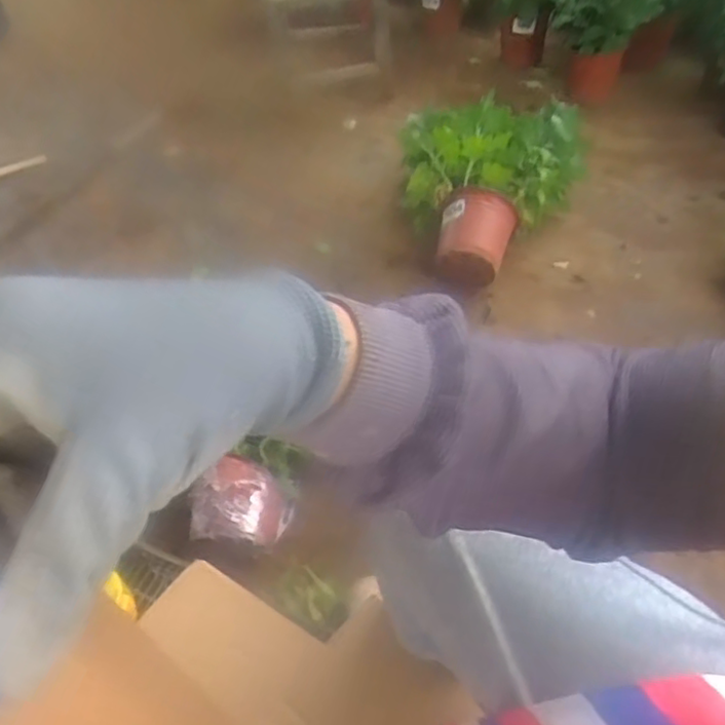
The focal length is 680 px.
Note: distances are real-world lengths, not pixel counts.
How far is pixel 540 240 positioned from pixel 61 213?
3.453 ft

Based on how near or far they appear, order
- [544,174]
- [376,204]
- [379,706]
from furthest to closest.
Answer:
1. [376,204]
2. [544,174]
3. [379,706]

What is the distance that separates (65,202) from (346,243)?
25.08 inches

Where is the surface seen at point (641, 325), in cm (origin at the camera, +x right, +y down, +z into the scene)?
(62.1, -8.3, 150.4)

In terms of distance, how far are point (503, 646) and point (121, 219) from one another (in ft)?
3.96

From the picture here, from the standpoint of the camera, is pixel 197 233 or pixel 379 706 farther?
pixel 197 233

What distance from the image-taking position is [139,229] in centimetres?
139.2

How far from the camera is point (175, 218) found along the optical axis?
1.38 meters

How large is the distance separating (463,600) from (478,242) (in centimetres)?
96.0

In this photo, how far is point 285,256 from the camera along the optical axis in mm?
1425

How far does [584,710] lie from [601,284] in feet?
3.89

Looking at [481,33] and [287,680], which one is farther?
[481,33]

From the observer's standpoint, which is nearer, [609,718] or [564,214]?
[609,718]

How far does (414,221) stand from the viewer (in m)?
1.44

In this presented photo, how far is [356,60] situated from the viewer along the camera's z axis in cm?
166.8

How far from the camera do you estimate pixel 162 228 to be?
1.39 metres

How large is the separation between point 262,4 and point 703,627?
185.8 cm

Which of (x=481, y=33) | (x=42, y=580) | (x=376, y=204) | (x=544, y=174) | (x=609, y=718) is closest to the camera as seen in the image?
(x=42, y=580)

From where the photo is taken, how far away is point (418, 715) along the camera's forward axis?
634mm

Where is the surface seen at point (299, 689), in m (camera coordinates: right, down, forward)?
(-0.060, 0.310, 0.639)

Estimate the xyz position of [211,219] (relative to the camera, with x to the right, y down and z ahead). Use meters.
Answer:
(-0.308, -0.291, 1.373)

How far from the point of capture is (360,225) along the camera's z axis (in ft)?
4.82

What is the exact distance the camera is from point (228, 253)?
1.41 meters
